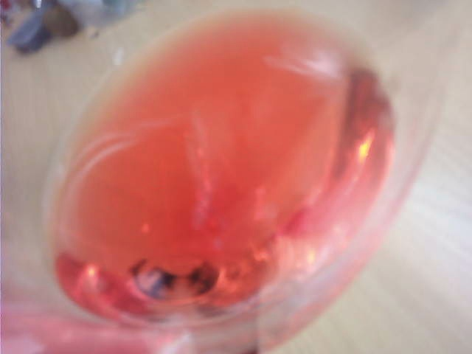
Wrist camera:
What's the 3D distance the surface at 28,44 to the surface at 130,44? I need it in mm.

333 mm

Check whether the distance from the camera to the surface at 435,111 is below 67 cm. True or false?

True

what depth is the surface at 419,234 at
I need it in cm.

25.0 cm

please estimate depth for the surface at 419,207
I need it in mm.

262 mm

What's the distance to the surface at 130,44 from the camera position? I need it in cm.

64.4 cm

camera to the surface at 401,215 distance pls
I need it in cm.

26.3 cm

